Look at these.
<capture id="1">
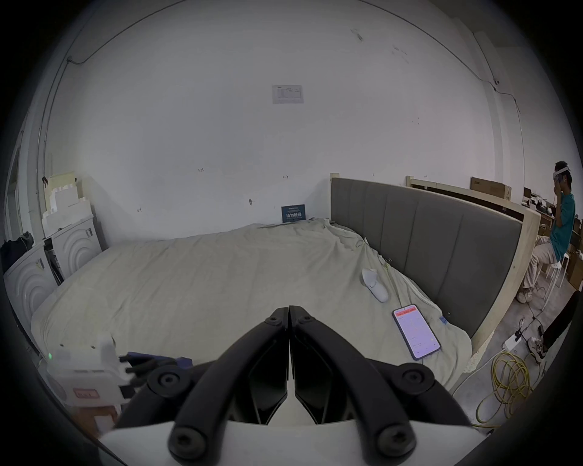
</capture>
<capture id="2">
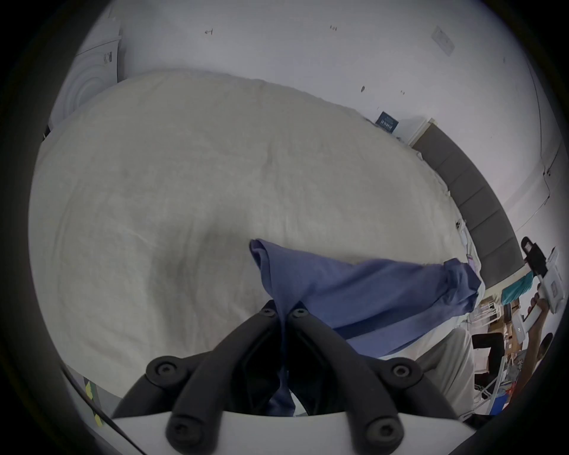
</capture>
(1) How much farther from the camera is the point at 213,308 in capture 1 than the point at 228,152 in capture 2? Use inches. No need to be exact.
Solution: 9
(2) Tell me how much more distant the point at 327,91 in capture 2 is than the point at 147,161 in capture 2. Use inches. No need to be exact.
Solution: 24
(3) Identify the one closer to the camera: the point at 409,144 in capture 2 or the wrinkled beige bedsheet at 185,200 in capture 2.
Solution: wrinkled beige bedsheet at 185,200 in capture 2
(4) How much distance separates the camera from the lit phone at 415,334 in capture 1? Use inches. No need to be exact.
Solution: 12
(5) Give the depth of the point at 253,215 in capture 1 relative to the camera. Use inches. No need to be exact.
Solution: 50
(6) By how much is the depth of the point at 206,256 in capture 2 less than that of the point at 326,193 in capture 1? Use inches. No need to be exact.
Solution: 45
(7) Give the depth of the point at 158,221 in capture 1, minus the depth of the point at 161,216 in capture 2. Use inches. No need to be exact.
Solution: 38
